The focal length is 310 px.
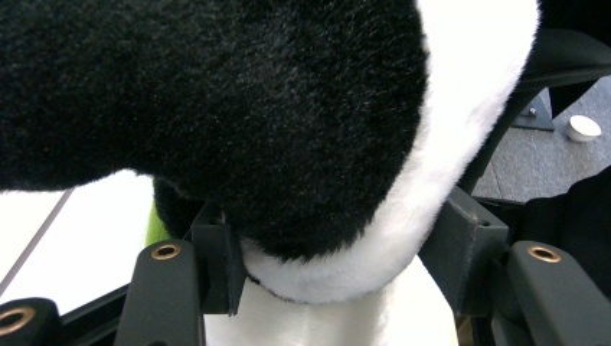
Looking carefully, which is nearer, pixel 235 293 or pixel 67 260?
pixel 235 293

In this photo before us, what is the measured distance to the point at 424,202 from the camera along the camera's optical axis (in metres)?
0.07

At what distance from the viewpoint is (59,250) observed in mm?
240

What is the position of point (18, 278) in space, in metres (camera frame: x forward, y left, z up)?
(0.227, 0.210, -0.077)

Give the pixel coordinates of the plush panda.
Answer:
[301,144]

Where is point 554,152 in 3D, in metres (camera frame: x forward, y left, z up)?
(1.195, -0.958, 0.082)

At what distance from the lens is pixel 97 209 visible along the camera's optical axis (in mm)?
260

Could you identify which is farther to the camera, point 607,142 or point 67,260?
point 607,142

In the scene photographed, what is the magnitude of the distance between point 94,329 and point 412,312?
21.1 cm

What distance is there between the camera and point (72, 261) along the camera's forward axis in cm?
23.5

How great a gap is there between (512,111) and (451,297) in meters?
0.42

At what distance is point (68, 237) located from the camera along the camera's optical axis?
0.25 metres

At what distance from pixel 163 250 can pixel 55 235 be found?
245 mm

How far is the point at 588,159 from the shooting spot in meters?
1.18

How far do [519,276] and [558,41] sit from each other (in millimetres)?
435

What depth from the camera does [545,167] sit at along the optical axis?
1150mm

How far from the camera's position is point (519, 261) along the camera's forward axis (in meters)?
0.06

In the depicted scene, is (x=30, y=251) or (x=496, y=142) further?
(x=496, y=142)
